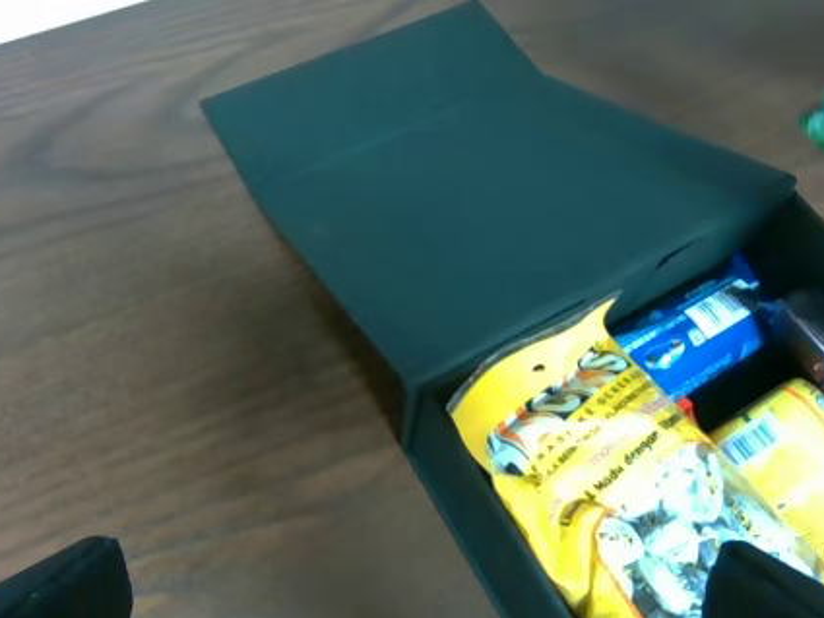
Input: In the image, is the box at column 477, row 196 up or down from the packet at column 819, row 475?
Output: Up
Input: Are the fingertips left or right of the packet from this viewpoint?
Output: Left
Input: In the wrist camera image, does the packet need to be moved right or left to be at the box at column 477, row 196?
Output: Left
